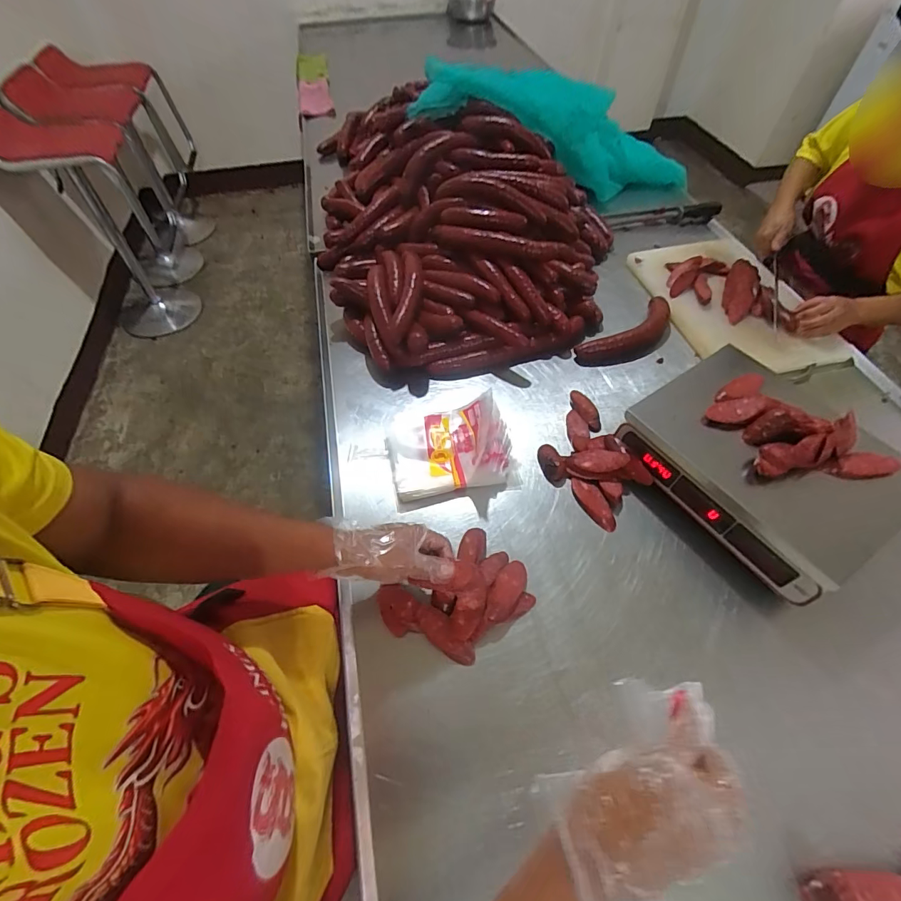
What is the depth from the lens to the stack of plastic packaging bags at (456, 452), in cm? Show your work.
Edges: (388, 455), (509, 434)
Real size across the view ≈ 21.4 cm
Apparent size = sqrt((509 - 388)^2 + (455 - 434)^2) = 123 px
Focal length ≈ 440 px
Depth = focal length * real size / apparent size = 440 * 21.4 / 123 = 76.6 cm
